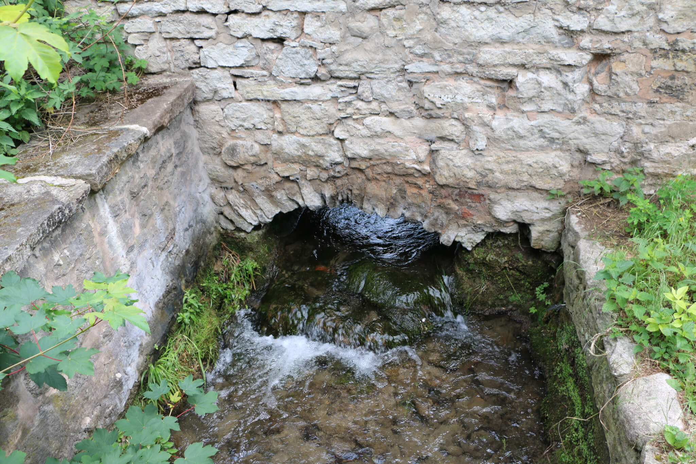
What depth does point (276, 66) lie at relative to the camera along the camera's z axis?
304 cm

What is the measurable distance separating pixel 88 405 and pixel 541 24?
334 centimetres

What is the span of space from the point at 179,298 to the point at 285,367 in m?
0.97

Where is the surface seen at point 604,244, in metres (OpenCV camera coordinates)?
(1.54, 0.08, 2.64)

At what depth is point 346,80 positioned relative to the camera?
9.82ft

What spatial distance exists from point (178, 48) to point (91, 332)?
1.99 metres

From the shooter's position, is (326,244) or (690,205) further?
(326,244)

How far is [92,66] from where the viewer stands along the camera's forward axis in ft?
9.89

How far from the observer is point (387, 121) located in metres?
3.08

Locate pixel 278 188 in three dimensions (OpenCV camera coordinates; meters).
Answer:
(-0.57, -0.36, 3.60)

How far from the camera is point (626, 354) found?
6.61 ft

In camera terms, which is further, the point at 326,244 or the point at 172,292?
the point at 326,244

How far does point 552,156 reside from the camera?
292 centimetres

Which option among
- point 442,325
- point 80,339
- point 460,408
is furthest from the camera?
point 442,325

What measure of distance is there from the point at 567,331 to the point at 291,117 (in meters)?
2.37

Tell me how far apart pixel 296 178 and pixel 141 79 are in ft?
4.36

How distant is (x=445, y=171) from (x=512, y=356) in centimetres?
146

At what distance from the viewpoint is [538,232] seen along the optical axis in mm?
3205

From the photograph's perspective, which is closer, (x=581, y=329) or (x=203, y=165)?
(x=581, y=329)

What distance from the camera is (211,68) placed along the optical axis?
3137mm

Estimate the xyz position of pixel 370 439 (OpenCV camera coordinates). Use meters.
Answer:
(0.14, 1.30, 2.76)

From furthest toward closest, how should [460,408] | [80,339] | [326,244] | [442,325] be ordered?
[326,244] > [442,325] > [460,408] > [80,339]

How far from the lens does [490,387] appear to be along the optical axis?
3047 mm
